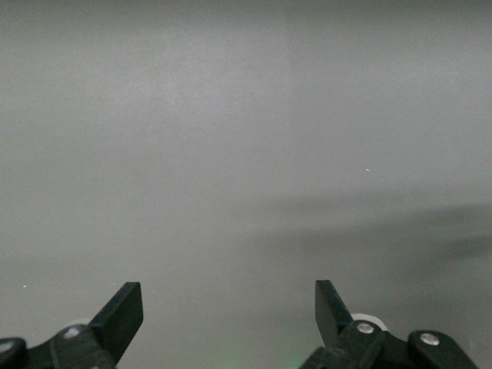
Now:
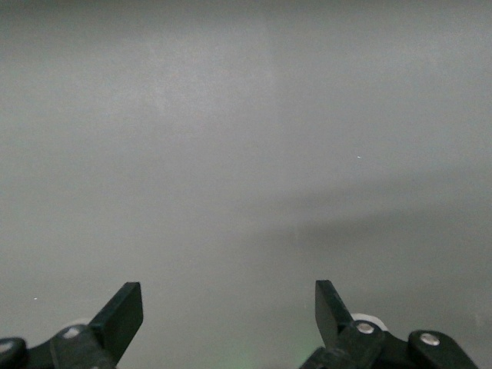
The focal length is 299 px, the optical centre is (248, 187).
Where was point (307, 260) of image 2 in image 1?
[306, 268]
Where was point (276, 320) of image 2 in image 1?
[269, 326]
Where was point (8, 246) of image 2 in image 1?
[1, 230]
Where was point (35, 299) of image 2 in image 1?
[25, 287]
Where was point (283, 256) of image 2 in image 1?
[282, 262]
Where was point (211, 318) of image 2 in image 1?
[204, 320]
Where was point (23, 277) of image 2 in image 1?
[14, 263]
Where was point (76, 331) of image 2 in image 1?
on the gripper
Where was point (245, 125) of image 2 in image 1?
[256, 128]
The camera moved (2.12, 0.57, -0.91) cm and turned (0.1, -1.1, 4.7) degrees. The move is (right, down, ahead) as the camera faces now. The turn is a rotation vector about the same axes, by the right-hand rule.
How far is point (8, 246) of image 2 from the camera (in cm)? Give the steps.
In image 1: (1, 230)
Lens distortion: small
Corrected for the turn = (1, 230) rotated by (-0.1, 1.1, -4.7) degrees = (15, 249)
Parallax in x = 15 - 8 = 7 px, too small to triangulate
Depth by eye ~ 60.2 cm
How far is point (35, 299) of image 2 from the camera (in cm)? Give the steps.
In image 1: (25, 287)
Lens distortion: small
Corrected for the turn = (25, 287) rotated by (-0.1, 1.1, -4.7) degrees = (42, 304)
Parallax in x = 42 - 35 = 7 px, too small to triangulate
Depth by eye ~ 62.6 cm
